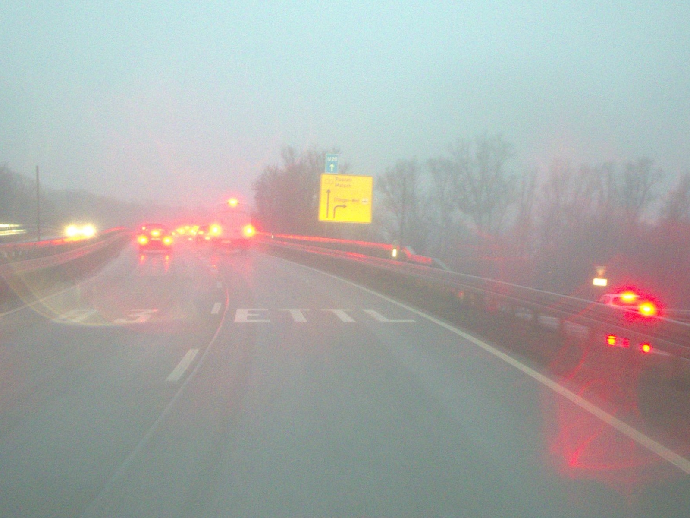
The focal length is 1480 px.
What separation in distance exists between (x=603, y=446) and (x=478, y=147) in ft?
194

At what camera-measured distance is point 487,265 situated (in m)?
69.2

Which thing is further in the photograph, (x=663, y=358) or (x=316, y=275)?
(x=316, y=275)

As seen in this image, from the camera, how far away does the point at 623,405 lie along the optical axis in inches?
508

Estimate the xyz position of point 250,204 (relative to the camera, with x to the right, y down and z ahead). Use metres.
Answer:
(-4.42, -2.52, 69.24)

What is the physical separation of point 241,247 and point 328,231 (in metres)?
4.16

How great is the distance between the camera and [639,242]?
245 ft

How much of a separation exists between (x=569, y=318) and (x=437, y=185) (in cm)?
1130

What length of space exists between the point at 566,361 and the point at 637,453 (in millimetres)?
6181

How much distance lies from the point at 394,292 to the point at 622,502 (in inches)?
2404

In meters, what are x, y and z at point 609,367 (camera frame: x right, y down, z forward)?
(2.89, 1.18, 16.15)

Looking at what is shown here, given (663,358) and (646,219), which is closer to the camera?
(663,358)

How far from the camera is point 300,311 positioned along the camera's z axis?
69.4 meters

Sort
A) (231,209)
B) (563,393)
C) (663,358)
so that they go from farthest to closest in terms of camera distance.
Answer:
(231,209), (663,358), (563,393)

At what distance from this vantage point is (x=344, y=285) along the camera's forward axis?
228ft

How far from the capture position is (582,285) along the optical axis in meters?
75.2

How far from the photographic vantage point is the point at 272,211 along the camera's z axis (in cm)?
6936

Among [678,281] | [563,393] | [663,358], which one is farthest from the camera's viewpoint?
[678,281]

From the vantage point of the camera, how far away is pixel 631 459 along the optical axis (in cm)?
977

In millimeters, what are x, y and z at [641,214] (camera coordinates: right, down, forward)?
(15002, -2227, 74690)

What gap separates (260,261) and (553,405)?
56125mm

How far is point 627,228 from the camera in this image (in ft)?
246
